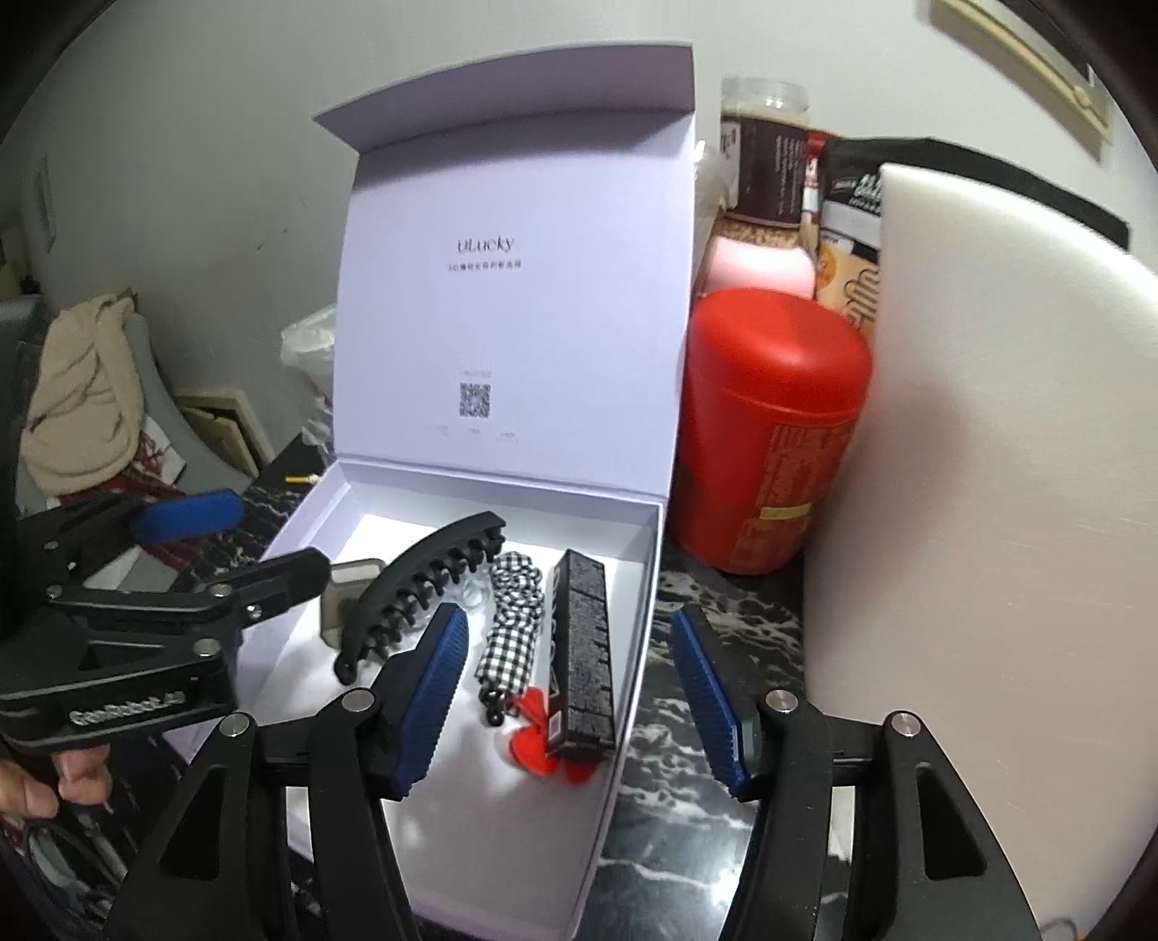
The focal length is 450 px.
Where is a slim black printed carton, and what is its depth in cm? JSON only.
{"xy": [583, 653], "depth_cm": 19.7}
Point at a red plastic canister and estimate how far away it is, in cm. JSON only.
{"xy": [770, 428], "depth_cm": 18.6}
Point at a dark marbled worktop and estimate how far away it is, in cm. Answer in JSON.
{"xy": [658, 709], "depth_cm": 21.2}
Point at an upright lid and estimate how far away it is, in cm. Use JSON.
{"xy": [522, 289], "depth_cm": 22.1}
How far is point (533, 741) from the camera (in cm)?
17.8
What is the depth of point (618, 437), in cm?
23.2
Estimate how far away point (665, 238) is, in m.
0.196
